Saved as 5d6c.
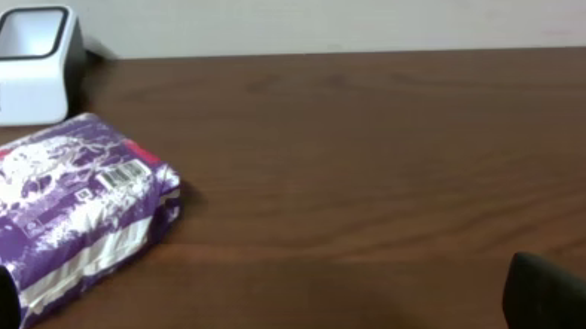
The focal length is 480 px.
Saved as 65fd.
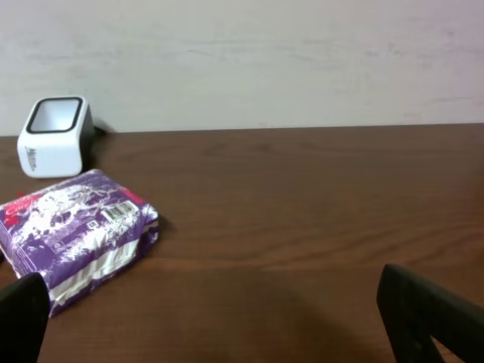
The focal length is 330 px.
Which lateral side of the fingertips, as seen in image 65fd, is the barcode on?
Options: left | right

left

